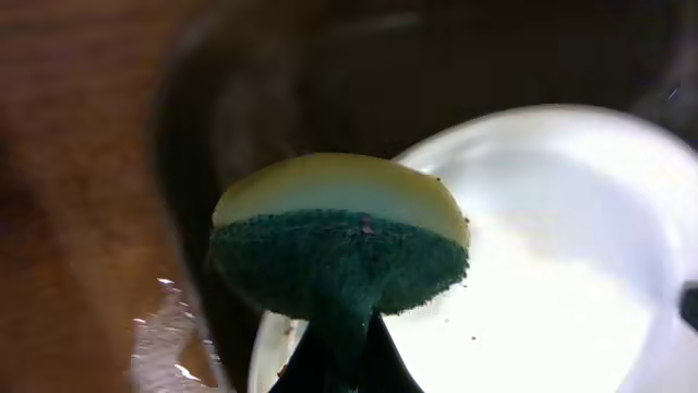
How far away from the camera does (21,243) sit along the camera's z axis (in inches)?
4.57

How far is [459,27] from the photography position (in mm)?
123

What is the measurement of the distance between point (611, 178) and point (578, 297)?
0.171ft

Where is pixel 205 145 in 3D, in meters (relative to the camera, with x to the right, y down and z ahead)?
(-0.048, -0.017, 0.117)

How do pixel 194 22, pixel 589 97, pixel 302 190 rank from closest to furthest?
1. pixel 302 190
2. pixel 194 22
3. pixel 589 97

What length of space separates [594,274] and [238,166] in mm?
153

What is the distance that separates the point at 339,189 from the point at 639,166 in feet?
0.47

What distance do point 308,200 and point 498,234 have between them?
97 millimetres

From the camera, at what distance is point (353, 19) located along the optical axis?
0.12 metres

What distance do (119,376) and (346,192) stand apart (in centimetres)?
12.4

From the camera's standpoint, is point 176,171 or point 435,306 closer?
point 176,171

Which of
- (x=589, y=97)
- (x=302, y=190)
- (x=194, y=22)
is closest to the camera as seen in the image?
(x=302, y=190)

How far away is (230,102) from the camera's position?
116mm

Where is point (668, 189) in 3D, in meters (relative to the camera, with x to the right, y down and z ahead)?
(0.137, -0.003, 0.150)

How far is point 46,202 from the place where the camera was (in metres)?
0.12

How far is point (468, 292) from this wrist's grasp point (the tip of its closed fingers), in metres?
0.07

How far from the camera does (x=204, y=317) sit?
5.12 inches

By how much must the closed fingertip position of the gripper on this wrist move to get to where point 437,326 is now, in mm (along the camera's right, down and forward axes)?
(36, 18, 46)

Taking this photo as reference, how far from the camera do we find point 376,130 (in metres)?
0.13

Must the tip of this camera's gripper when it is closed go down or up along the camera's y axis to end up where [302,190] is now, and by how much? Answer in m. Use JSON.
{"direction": "up", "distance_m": 0.035}

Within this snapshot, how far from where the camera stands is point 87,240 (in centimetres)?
11.9

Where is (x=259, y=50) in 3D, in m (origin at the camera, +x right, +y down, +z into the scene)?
(-0.029, -0.047, 0.114)

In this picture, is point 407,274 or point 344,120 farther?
point 344,120

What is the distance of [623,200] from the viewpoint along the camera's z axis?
14.6 centimetres

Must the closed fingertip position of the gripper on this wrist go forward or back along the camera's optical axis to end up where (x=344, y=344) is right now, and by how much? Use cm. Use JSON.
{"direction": "back", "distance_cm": 2.1}

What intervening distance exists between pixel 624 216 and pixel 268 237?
6.01 inches

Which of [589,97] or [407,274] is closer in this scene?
[407,274]
